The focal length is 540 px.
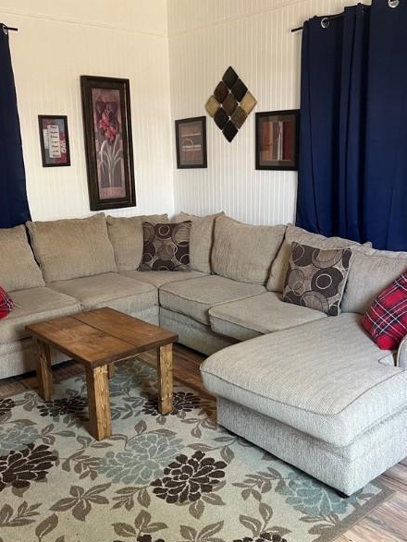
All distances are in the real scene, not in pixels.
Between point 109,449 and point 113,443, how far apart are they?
0.05 m

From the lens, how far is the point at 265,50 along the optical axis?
4.20 m

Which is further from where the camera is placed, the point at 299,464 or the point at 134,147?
the point at 134,147

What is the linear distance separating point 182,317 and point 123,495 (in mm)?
1719

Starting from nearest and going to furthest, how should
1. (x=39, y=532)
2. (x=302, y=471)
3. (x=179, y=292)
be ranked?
(x=39, y=532)
(x=302, y=471)
(x=179, y=292)

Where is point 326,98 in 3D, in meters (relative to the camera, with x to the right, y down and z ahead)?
(0.84, -1.19, 3.75)

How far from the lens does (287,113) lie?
410 centimetres

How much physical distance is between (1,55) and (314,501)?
3699mm

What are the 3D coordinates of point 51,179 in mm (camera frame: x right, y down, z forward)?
(-1269, -762, 4482)

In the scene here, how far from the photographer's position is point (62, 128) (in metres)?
4.47

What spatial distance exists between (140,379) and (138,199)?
2082mm

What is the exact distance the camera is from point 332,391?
2218 mm

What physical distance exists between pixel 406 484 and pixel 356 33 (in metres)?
2.68

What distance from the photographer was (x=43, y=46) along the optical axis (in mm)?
4298

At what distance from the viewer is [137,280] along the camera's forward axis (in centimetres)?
422

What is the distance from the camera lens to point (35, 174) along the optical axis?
439 cm

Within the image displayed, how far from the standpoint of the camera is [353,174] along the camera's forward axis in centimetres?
360

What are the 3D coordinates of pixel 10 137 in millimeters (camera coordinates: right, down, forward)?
(-1483, -1029, 4141)

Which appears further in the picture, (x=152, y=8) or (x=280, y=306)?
(x=152, y=8)

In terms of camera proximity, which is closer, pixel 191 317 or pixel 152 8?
pixel 191 317

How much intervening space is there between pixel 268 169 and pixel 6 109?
206 centimetres

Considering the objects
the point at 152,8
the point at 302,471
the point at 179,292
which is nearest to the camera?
the point at 302,471

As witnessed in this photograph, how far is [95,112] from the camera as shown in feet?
15.2
